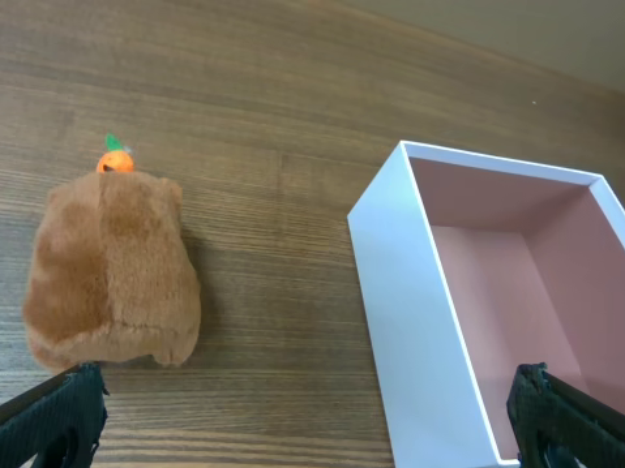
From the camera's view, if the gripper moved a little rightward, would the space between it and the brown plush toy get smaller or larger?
larger
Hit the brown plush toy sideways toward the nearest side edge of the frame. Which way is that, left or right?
left
